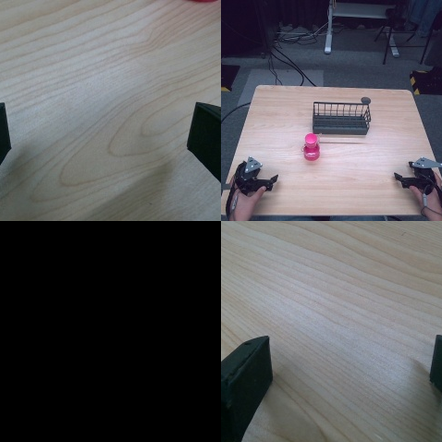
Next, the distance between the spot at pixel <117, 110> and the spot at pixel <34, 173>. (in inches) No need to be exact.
2 in.
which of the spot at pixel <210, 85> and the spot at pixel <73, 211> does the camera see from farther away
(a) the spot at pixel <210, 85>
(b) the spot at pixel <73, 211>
a
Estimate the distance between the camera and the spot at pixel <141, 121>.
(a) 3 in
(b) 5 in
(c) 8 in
b
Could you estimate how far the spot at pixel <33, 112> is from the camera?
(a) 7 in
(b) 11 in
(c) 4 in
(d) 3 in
c
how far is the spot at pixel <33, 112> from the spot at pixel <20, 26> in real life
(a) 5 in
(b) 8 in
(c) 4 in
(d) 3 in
d
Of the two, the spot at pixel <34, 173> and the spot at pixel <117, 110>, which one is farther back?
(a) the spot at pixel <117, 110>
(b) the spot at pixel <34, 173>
a
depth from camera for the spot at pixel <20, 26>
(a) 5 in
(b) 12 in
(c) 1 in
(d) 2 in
a
